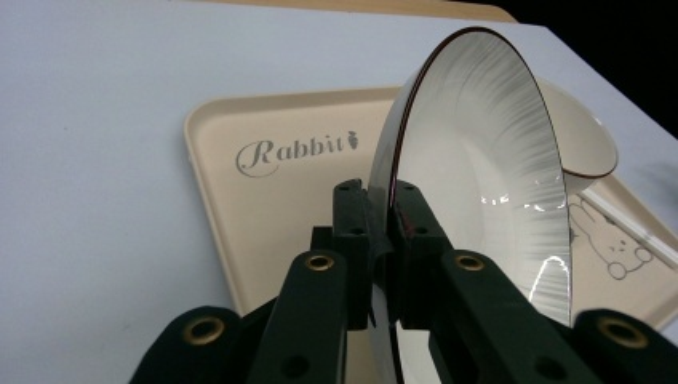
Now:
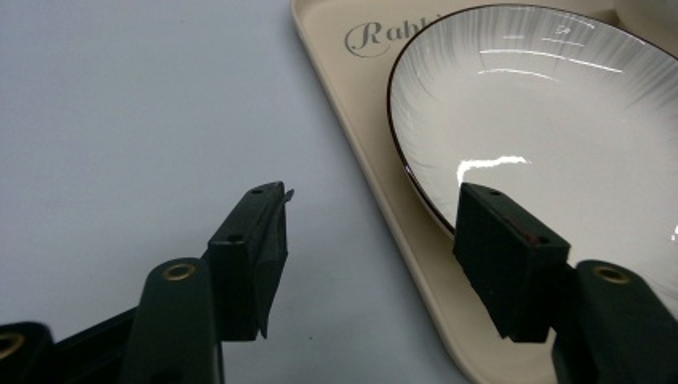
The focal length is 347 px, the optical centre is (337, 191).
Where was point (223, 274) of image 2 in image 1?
on the gripper
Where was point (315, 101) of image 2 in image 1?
[198, 223]
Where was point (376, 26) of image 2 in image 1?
[268, 145]
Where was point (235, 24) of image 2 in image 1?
[125, 135]
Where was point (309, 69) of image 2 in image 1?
[196, 188]
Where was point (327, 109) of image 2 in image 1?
[209, 232]
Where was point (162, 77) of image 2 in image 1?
[28, 193]
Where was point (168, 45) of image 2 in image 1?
[43, 155]
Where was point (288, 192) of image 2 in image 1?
hidden
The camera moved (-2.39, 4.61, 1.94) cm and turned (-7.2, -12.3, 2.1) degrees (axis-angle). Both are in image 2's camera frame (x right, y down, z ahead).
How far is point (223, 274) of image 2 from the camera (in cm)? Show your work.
Match in image 1: it moves with the camera, so can't triangulate
Estimated depth ≈ 7.2 cm
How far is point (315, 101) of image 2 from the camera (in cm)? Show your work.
Match in image 1: (198, 223)
Lens distortion: small
Without the rotation = (198, 223) rotated by (7.2, 12.3, -2.1) degrees = (280, 182)
Shift in y = 182 − 101 = 81 px
Pixels from centre = 182 − 191 = -9 px
Depth = (focal length × move down − pixels from centre × move ahead) ÷ shift = (347 × 4.61 − (-9) × 1.94) ÷ 81 = (1599.67 − (-17.46)) ÷ 81 = 1617.13 ÷ 81 = 20.0 cm
